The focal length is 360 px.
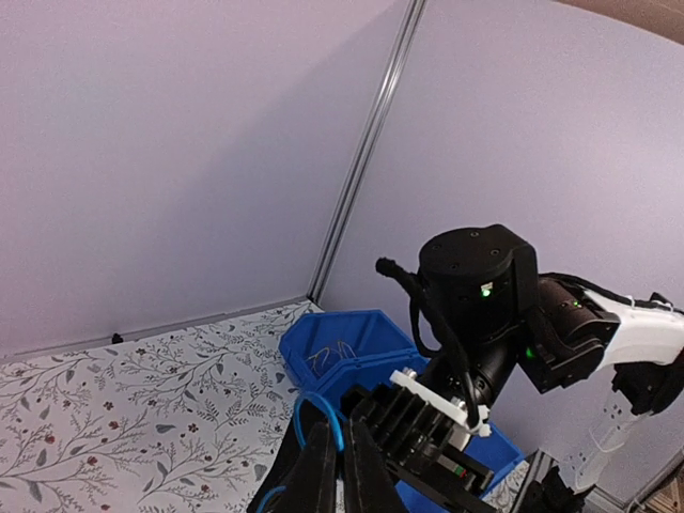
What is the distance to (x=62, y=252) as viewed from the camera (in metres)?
0.473

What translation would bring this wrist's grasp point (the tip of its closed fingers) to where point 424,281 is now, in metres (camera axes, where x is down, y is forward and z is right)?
(-0.033, 0.128, 0.053)

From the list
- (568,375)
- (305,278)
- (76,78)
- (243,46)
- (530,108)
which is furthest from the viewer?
(305,278)

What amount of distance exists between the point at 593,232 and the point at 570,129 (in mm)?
209

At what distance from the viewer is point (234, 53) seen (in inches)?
21.23

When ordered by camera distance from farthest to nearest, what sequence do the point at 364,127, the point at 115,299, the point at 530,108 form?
the point at 364,127, the point at 530,108, the point at 115,299

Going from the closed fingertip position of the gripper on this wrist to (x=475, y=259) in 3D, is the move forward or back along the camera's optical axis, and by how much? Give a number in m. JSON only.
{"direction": "forward", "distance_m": 0.107}

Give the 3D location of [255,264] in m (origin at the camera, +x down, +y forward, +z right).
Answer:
(0.030, 0.829, -0.191)

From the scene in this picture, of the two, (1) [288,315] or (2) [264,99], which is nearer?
(2) [264,99]

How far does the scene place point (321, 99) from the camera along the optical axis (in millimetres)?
733

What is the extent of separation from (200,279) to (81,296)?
0.256 meters

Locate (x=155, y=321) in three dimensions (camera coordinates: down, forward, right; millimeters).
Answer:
(144, 681, -379)

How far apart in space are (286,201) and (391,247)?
280mm

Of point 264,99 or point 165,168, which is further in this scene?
point 264,99

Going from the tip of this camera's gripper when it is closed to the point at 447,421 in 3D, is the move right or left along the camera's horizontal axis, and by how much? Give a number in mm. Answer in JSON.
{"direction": "right", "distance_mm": 62}

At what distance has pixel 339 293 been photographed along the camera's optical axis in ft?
3.313

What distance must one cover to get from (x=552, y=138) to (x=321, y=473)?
761 mm

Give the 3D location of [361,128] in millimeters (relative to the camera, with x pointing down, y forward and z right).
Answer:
(-305, 872, 58)

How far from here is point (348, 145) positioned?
870mm

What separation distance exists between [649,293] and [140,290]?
3.208ft

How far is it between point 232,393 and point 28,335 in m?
0.392

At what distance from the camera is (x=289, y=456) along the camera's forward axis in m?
0.181

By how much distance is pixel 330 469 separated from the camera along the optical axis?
0.069 m

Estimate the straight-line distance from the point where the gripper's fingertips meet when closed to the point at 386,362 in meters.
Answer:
0.581

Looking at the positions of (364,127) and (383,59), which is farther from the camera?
(364,127)

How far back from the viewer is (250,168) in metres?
0.691

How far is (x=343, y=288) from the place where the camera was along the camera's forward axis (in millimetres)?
998
